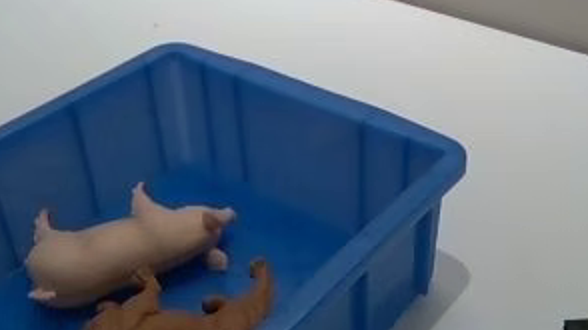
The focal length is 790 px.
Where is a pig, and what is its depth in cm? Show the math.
Position in the image: (87, 265)
Opposite edges: (27, 265), (233, 213)
Size in pixels = sqrt((233 - 27)^2 + (265 - 213)^2) = 212 px
Real size: about 9.0 cm
Depth = focal length * real size / size in pixels = 790 * 9.0 / 212 = 33.5 cm
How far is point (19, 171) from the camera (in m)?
0.34
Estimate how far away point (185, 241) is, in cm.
35.2
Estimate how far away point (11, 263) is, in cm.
35.5
